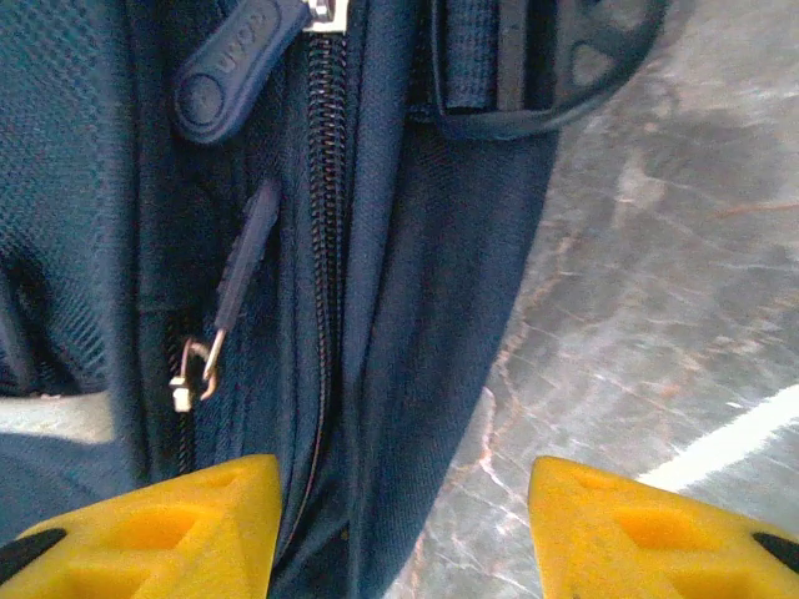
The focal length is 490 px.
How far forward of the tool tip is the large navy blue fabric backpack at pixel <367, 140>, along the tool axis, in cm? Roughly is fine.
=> approx. 6 cm
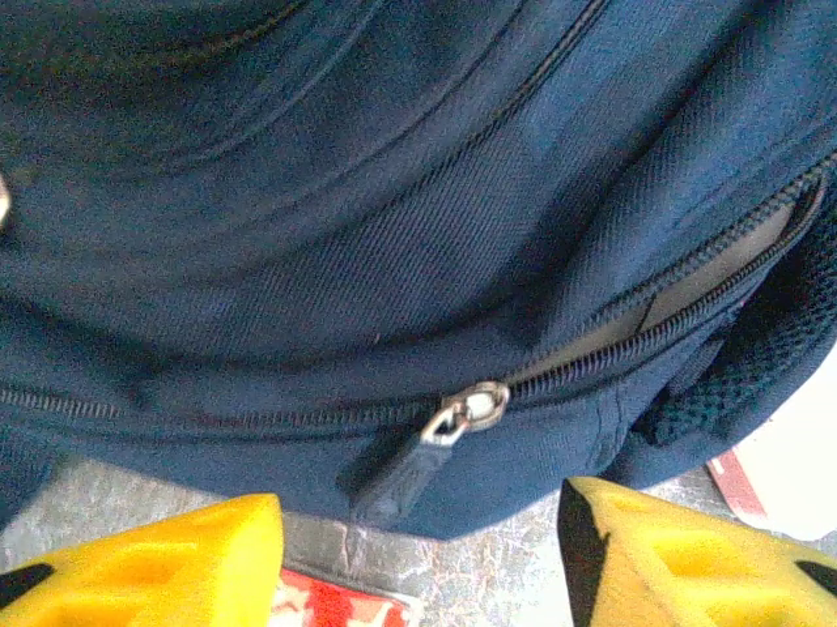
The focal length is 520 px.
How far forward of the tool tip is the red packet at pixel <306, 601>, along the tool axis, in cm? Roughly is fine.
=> approx. 6 cm
